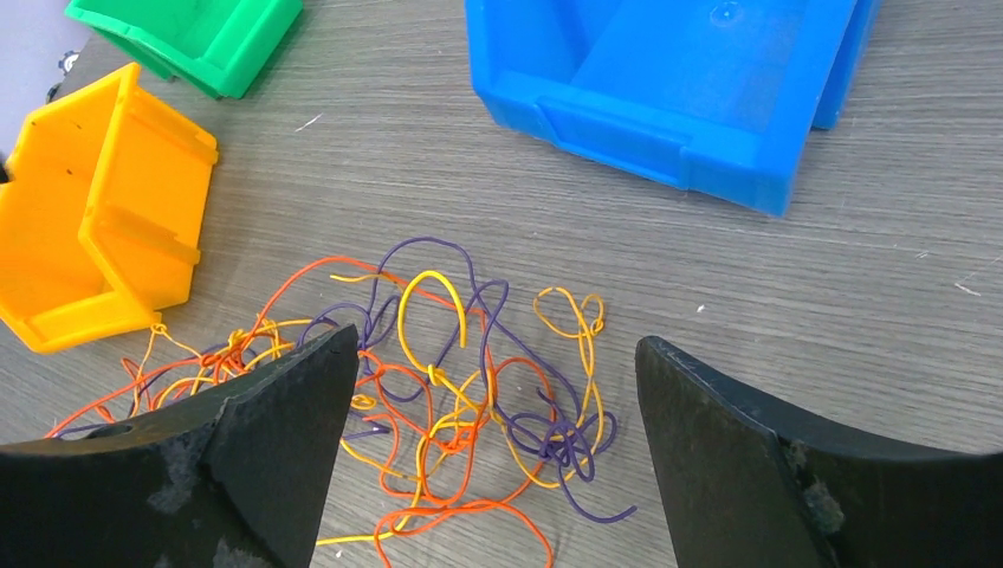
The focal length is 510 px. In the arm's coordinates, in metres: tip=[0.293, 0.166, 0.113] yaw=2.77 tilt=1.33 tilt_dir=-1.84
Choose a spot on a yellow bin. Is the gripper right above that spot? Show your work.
Yellow bin: pixel (112, 159)
Spot straight below the gripper: (582, 407)
Error right in the picture ≈ -0.275 m
Error up in the picture ≈ 0.162 m
Picture right, in the arm's axes = (cos(yaw), sin(yaw)) = (cos(2.77), sin(2.77)) = (-0.932, 0.363)
Picture up, in the arm's axes = (-sin(yaw), cos(yaw)) = (-0.363, -0.932)
Move = error right * picture right + error up * picture up = -0.275 * (-0.932, 0.363) + 0.162 * (-0.363, -0.932) = (0.197, -0.251) m
Goal = tip + move = (0.293, 0.166) + (0.197, -0.251) = (0.490, -0.085) m
Length of the move = sqrt(0.197^2 + (-0.251)^2) = 0.319 m
Lined up (within 0.02 m)? 0.319 >= 0.02, so no
